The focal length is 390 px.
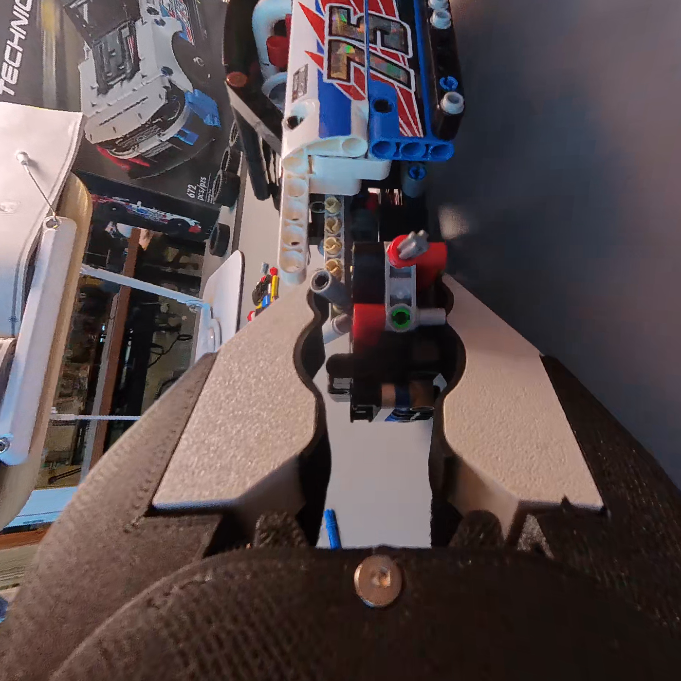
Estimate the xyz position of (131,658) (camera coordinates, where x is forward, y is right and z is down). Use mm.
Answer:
(49, -22, 35)

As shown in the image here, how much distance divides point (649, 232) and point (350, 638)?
0.123 metres

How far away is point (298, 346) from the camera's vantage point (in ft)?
0.322

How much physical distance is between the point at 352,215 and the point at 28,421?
0.358 meters

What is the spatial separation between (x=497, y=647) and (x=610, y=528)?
0.089 ft

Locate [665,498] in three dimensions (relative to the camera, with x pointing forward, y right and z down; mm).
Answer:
(61, 53, 25)

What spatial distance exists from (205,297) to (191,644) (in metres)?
0.543

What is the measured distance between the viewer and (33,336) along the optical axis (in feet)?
1.164

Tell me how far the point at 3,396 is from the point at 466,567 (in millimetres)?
402

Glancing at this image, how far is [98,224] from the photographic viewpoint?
240.3 centimetres

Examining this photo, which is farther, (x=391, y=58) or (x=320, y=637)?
(x=391, y=58)

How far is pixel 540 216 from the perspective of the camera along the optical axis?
13.4 cm

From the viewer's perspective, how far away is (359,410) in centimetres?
11.6

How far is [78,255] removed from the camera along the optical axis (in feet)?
1.303

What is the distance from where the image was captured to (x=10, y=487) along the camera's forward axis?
35.1 centimetres

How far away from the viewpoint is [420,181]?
11.2cm

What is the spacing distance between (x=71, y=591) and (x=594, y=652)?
66 millimetres

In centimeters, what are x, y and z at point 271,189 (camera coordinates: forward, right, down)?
(15.4, -2.6, -6.1)

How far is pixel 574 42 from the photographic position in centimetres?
12.6
